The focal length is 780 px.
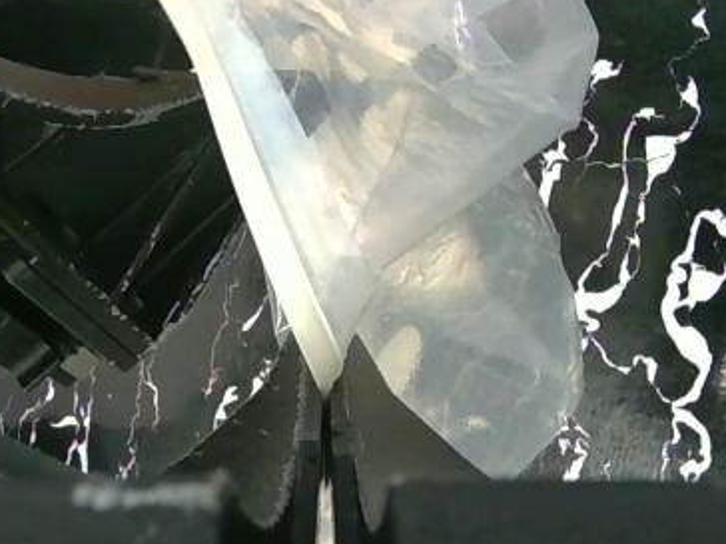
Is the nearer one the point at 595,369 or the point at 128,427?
the point at 595,369

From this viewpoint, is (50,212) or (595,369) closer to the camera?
(50,212)

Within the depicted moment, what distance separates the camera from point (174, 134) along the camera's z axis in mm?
169

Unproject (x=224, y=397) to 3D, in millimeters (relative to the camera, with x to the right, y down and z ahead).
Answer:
(-80, 72, 448)

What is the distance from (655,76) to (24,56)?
0.282 metres

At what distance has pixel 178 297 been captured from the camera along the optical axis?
187 mm

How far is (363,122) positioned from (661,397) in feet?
0.852

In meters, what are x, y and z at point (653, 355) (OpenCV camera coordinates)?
(0.131, 0.038, 0.358)

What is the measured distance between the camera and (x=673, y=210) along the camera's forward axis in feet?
1.170

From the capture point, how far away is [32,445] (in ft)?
1.658

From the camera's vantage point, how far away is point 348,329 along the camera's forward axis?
127mm

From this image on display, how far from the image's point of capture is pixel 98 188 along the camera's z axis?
0.530 ft

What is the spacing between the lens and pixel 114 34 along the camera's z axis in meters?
0.198

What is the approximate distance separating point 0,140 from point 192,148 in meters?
0.046

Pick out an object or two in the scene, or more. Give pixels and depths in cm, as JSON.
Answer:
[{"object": "zipper", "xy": [250, 146], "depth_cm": 12.7}]

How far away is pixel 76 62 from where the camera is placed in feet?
0.639

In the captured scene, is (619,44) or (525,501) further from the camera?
(619,44)

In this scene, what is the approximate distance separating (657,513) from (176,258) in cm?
16.3
